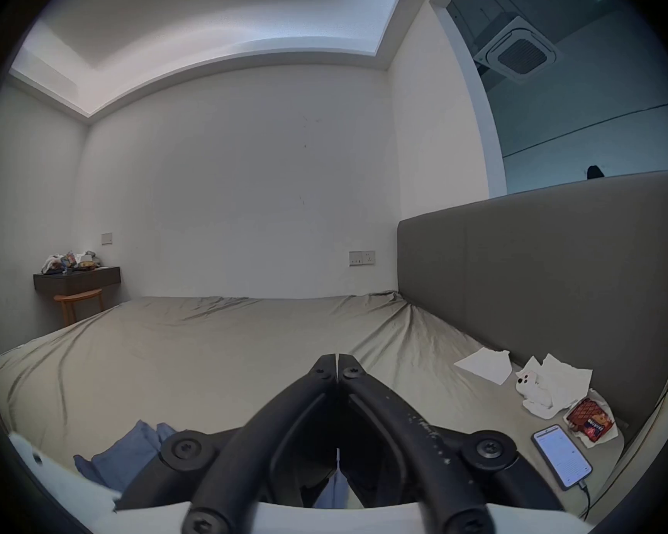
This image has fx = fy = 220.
Operator: Quick one: depth of the point at (x=240, y=105)?
Robot: 1.22 m
Operator: Quick one: depth of the point at (x=501, y=373)?
Robot: 0.44 m
Operator: Quick one: depth of the point at (x=209, y=272)?
Robot: 1.33 m
Operator: Quick one: depth of the point at (x=287, y=118)?
Robot: 1.28 m
Operator: Quick one: depth of the point at (x=472, y=417)?
Robot: 0.33 m
Operator: Quick one: depth of the point at (x=499, y=334)?
Robot: 0.62 m
Operator: What's the depth of the point at (x=261, y=85) in this frame?
Robot: 1.22 m
